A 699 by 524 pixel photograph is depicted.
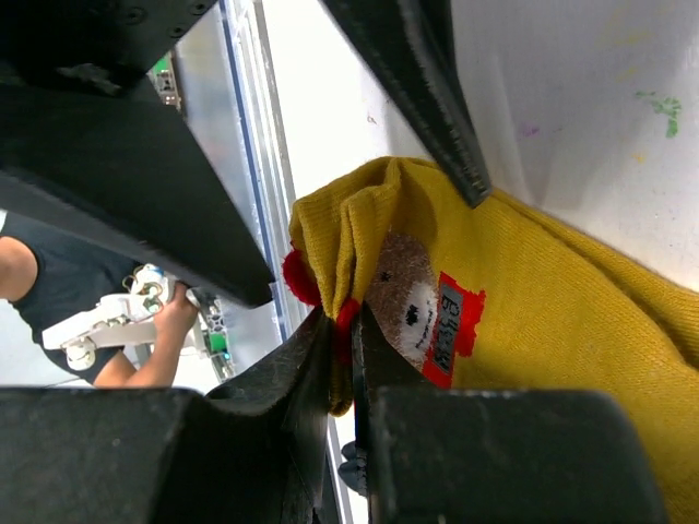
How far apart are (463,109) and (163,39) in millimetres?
90

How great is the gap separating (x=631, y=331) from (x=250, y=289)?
0.093 metres

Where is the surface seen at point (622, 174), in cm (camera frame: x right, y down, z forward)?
(5.2, -1.7, 8.4)

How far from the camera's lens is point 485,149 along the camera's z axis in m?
0.116

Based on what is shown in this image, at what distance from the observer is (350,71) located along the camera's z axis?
0.571ft

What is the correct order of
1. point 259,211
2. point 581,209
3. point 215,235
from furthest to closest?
point 259,211, point 215,235, point 581,209

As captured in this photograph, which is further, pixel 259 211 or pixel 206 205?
pixel 259 211

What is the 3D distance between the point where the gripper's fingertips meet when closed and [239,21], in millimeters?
243

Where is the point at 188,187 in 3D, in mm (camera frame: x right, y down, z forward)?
(-48, -20, 120)

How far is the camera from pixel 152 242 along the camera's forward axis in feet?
0.336

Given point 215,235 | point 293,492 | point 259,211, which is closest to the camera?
point 293,492

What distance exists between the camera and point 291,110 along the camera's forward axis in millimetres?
245

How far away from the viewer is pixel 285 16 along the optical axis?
225mm

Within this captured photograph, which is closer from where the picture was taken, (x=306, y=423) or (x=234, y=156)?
(x=306, y=423)

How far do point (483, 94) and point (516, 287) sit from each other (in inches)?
2.02

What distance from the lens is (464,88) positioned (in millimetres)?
118

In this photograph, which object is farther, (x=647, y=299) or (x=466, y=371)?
(x=466, y=371)

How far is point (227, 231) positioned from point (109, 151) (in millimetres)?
36

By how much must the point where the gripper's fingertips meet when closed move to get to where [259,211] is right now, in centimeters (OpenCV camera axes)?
(-7.2, -5.6, 18.6)

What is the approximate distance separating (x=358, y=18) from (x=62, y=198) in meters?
0.071

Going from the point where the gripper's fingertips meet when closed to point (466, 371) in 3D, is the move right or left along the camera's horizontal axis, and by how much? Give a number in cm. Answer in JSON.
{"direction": "right", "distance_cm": 3.7}

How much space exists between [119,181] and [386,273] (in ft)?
0.264

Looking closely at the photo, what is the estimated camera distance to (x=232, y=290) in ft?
0.384

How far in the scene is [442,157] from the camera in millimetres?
83

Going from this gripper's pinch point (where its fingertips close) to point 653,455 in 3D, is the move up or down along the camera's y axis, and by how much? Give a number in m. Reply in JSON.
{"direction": "down", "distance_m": 0.017}

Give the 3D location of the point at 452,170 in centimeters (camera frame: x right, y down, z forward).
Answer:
(1.9, -1.8, 8.5)

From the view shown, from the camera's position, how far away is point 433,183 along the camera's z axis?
0.125 m
